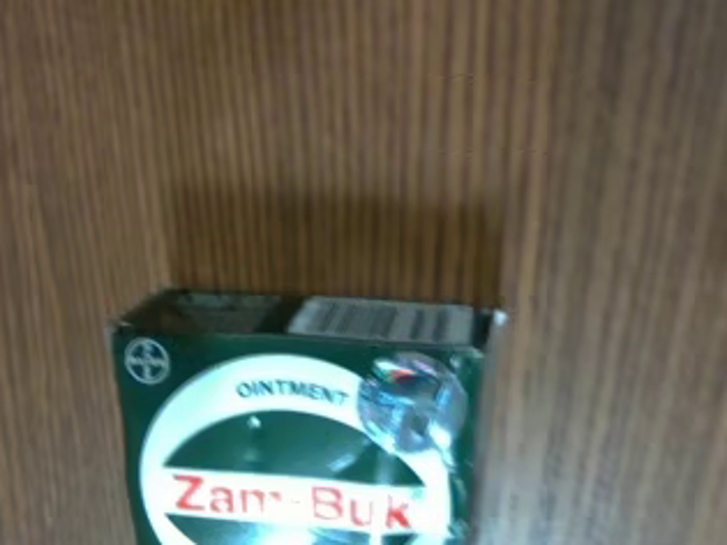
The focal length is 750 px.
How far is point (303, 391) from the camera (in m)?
0.126
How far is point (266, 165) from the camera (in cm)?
14.1
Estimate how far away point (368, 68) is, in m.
0.132
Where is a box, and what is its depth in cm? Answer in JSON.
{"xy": [303, 398], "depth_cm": 12.7}
